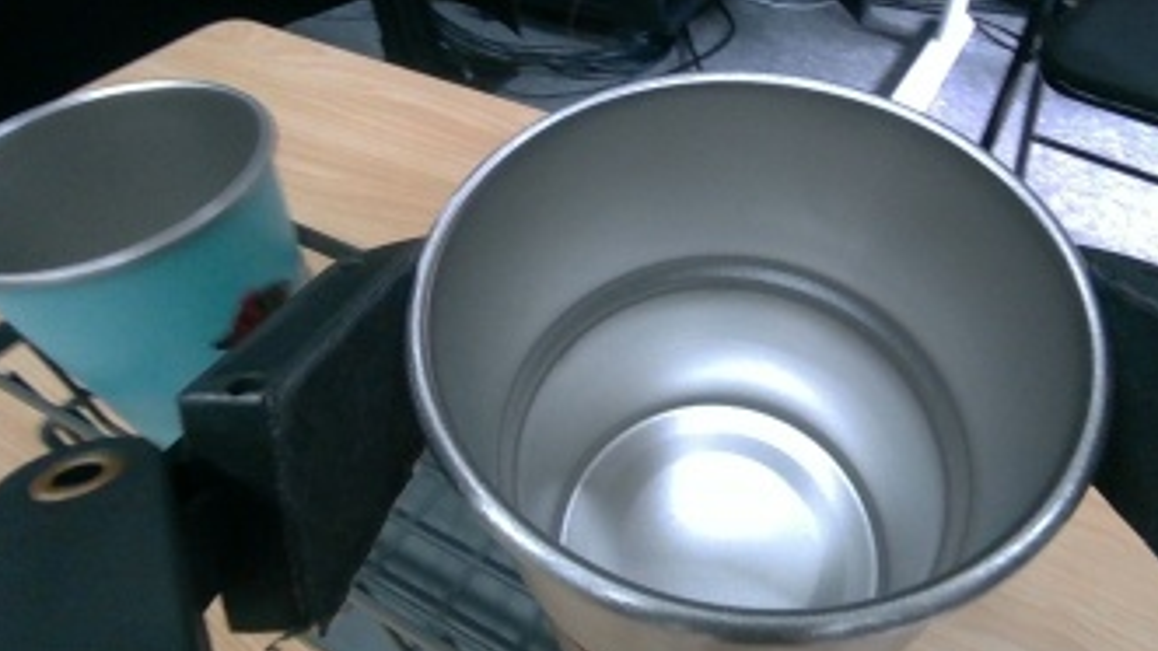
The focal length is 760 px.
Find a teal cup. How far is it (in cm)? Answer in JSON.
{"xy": [106, 218], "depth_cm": 23.6}
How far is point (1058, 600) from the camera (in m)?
0.268
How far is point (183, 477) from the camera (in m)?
0.062
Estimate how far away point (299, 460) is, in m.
0.064
